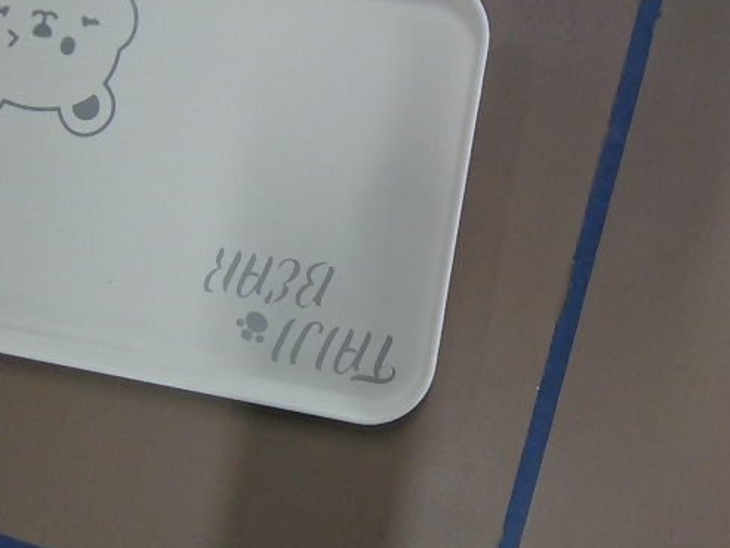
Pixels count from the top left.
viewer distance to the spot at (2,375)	0.379 m
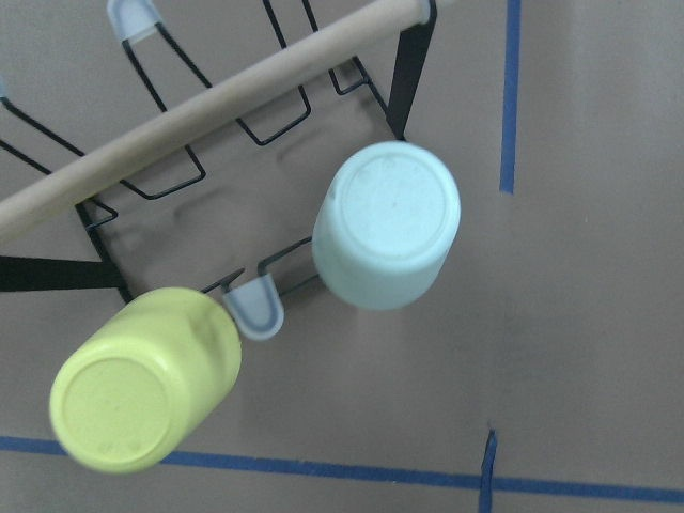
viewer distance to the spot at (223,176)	0.366 m
